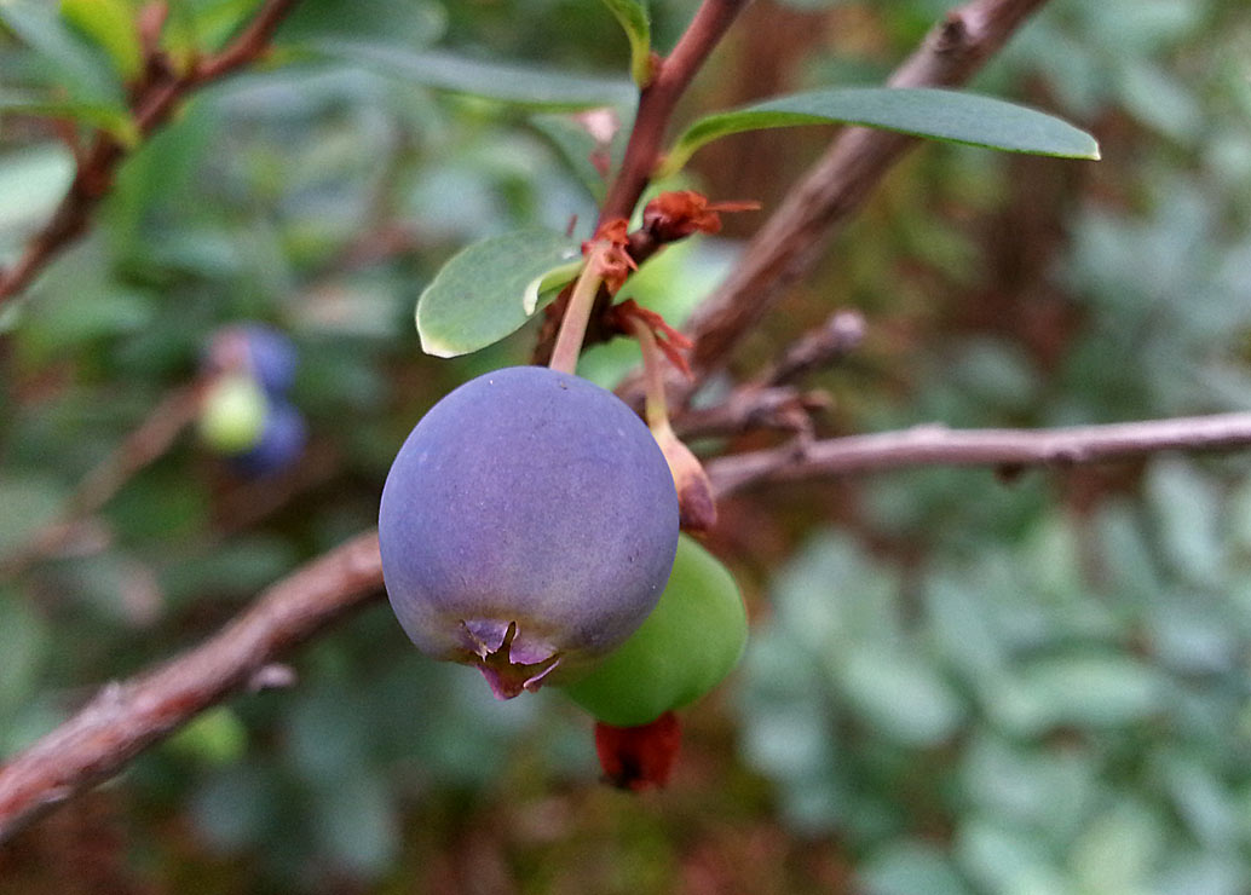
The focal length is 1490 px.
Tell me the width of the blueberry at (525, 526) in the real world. About 1.0 cm.
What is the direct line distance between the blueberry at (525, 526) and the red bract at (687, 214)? 1.5 cm or so.
